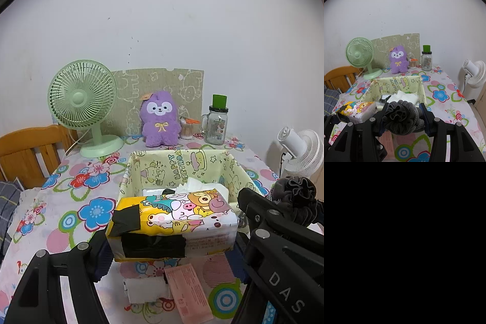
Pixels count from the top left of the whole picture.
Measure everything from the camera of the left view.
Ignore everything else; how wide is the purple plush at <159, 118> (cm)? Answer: 13.3
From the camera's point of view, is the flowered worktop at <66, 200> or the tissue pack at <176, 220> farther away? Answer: flowered worktop
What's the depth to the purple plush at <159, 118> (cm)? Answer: 51.4
